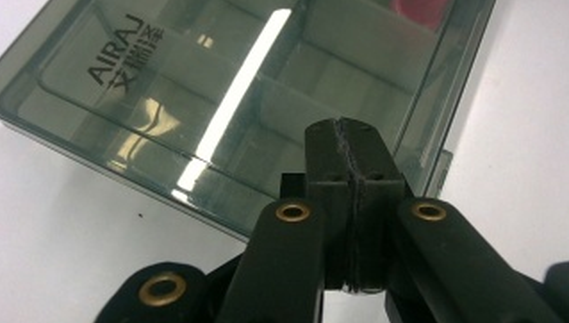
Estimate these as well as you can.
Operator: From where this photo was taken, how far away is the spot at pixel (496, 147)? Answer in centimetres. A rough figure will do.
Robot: 18
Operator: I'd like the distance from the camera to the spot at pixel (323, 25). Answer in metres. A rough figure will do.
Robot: 0.17
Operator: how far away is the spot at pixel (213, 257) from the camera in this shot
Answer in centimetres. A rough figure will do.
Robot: 16
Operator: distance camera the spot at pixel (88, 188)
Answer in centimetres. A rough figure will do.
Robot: 16
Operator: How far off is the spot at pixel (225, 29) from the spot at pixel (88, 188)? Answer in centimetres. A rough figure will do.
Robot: 9
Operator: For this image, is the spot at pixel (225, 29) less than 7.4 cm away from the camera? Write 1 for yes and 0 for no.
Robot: 0
